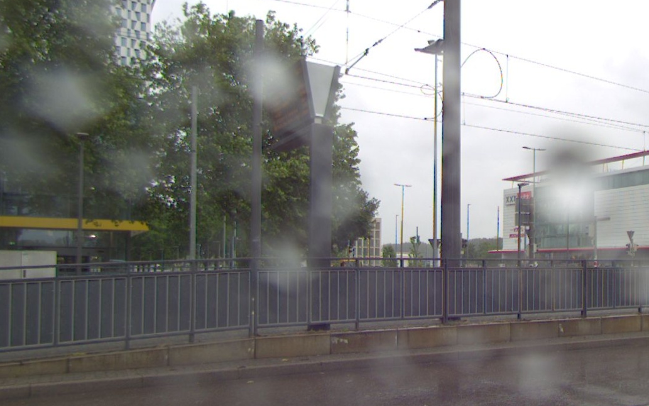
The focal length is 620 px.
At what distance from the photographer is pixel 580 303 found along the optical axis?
9978 mm

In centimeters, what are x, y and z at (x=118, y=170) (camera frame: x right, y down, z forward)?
(-1012, -147, 3369)

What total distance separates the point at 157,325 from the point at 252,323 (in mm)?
1212

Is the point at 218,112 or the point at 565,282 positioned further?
the point at 218,112

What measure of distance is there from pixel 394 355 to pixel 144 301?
123 inches

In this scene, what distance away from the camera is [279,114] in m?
9.70

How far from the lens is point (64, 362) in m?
7.14

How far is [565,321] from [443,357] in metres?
2.73

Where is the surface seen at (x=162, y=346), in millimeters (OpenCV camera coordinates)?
(-1827, 1597, 7453)

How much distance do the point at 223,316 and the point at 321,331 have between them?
1.27 metres

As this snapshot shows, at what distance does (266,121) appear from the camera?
10.1m

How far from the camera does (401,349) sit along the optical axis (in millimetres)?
8157

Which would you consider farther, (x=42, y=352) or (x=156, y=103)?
(x=156, y=103)

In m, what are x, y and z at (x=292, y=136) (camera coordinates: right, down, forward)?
(-0.43, -0.92, 9.35)

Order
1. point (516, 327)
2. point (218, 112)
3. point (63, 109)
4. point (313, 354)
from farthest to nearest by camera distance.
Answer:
point (218, 112), point (63, 109), point (516, 327), point (313, 354)

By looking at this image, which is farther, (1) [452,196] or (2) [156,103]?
(2) [156,103]

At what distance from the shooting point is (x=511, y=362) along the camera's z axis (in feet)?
30.3

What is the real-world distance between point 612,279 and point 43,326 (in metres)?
8.69

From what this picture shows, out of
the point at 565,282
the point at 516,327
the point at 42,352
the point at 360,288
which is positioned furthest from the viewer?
the point at 565,282

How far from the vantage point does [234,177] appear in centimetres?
3739

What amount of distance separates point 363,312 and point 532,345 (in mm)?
2643

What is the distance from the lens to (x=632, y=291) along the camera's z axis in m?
10.6

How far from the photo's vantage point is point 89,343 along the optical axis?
7.45 metres
